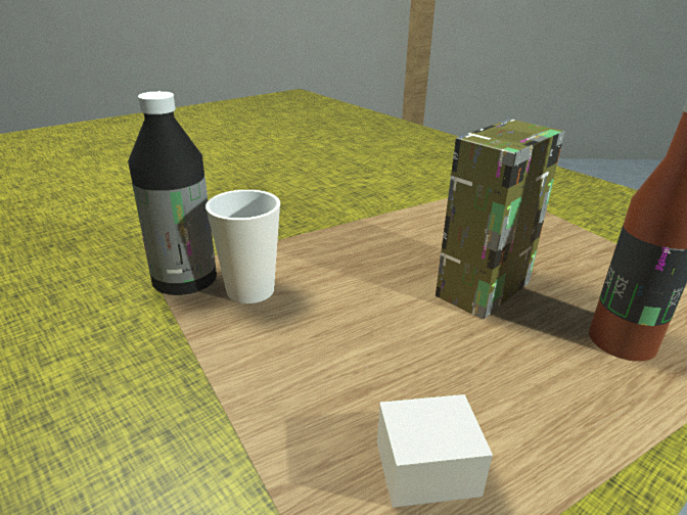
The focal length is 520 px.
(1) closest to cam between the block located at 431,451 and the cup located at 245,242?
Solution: the block
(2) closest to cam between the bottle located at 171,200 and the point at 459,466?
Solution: the point at 459,466
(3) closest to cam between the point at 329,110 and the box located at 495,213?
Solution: the box located at 495,213
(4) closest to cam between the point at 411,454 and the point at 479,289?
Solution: the point at 411,454
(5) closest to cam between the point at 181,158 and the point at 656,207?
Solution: the point at 656,207
